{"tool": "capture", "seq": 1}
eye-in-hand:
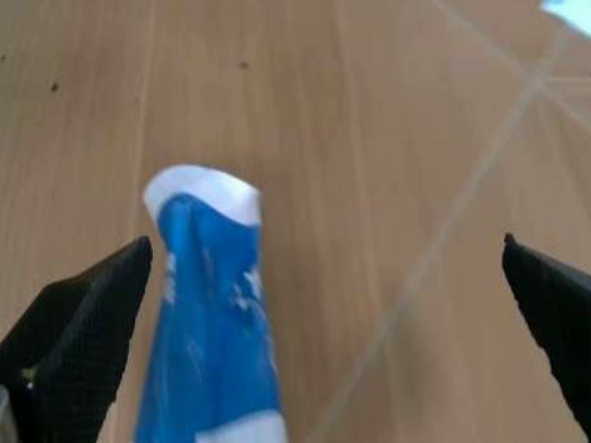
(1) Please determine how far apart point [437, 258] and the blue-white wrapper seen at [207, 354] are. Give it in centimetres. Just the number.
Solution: 14.7
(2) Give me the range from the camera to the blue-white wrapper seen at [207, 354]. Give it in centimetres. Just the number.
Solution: 19.7
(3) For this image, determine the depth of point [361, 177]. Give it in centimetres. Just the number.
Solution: 27.2
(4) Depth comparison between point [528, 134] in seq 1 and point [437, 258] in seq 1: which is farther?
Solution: point [528, 134] in seq 1
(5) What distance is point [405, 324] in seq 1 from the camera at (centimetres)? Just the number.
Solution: 23.9
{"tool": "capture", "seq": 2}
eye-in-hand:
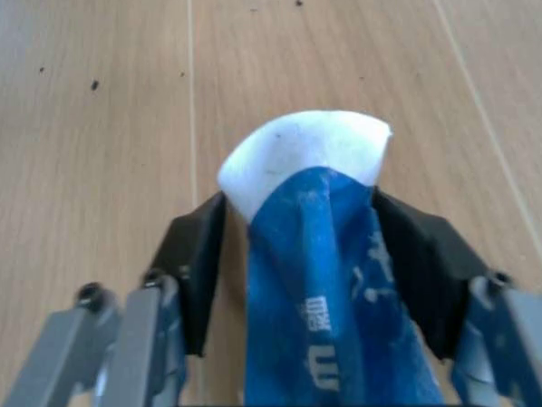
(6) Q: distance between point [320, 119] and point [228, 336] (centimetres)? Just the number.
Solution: 8.0
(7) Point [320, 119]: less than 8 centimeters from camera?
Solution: no
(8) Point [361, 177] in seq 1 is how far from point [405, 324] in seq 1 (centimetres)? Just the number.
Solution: 7.8
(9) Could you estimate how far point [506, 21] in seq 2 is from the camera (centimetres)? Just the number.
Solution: 16.0
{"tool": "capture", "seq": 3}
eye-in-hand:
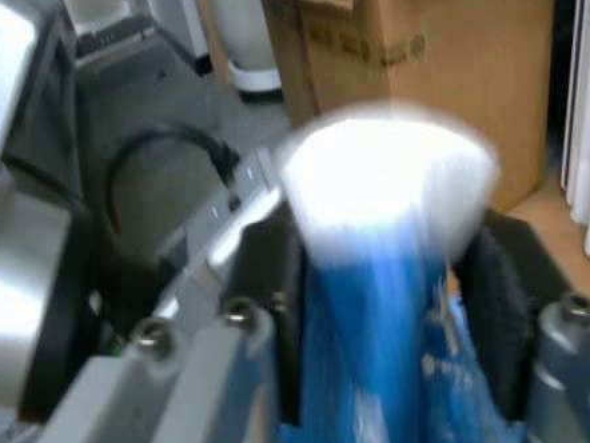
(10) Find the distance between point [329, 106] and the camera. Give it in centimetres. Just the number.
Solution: 81.3
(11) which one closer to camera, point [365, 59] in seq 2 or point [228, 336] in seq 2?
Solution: point [228, 336] in seq 2
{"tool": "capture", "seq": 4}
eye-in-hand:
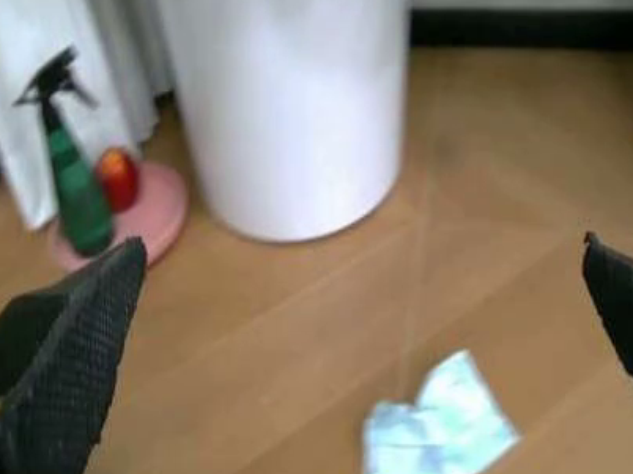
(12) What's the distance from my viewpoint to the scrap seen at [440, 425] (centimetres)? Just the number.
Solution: 54.5
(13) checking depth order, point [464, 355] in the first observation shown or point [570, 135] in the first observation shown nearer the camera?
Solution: point [464, 355] in the first observation shown
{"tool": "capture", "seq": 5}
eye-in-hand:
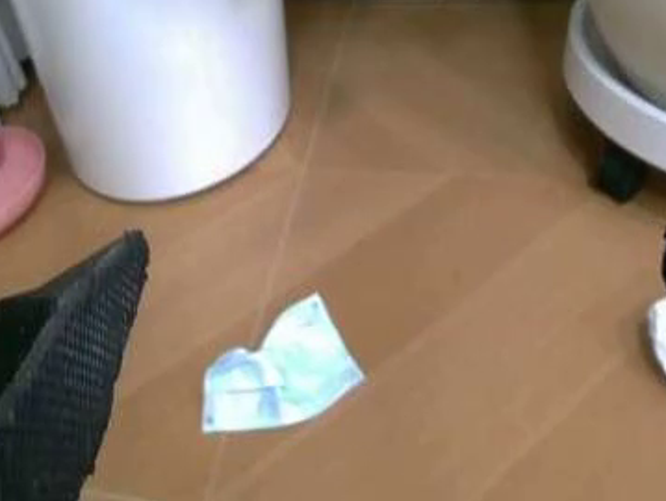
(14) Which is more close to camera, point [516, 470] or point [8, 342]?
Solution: point [8, 342]
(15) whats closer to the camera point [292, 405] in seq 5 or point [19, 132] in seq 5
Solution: point [292, 405] in seq 5
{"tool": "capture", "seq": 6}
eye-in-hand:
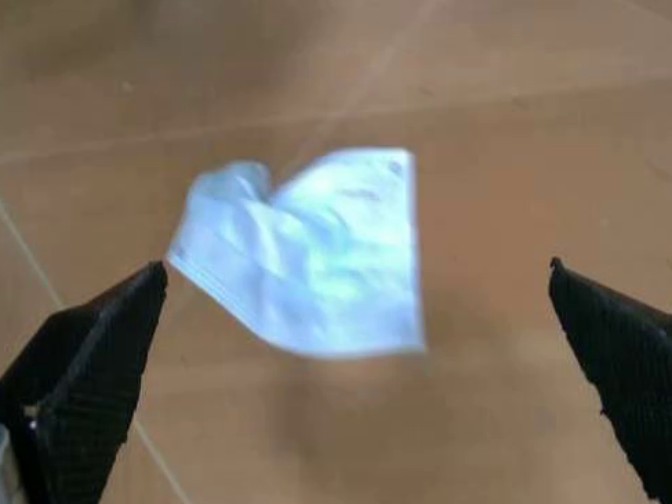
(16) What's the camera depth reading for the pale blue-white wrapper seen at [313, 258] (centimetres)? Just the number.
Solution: 27.0
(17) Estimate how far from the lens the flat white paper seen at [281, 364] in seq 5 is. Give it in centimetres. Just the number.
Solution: 61.3
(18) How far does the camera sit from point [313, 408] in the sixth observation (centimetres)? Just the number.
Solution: 24.6
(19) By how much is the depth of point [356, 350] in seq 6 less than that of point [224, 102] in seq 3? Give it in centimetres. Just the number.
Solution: 129.2
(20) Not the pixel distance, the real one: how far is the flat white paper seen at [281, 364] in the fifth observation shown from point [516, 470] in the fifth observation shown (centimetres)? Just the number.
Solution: 23.8
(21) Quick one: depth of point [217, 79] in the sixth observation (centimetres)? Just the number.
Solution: 35.8
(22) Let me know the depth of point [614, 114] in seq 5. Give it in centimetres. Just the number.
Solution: 69.0
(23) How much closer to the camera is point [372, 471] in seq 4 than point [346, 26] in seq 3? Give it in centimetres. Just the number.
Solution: 11.9
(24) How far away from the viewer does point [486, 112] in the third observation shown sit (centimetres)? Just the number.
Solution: 69.7
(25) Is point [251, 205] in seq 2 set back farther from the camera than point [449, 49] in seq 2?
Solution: no
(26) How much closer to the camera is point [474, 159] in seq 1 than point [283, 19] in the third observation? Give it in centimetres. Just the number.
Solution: 56.7
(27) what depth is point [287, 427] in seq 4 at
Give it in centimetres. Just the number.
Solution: 57.9
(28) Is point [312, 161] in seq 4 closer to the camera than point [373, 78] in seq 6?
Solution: no
